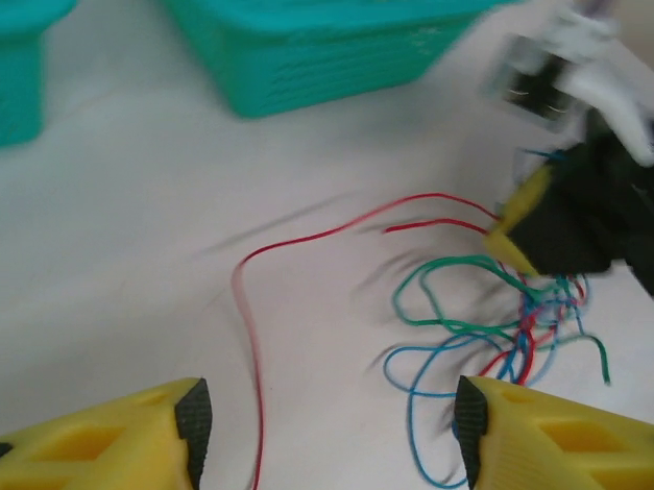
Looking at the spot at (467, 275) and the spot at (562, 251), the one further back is the spot at (467, 275).
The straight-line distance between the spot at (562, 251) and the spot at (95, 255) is 255 millimetres.
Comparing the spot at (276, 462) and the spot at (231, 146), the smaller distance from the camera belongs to the spot at (276, 462).
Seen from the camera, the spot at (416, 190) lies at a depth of 313 millimetres.
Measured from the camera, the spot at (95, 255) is 224 millimetres away.
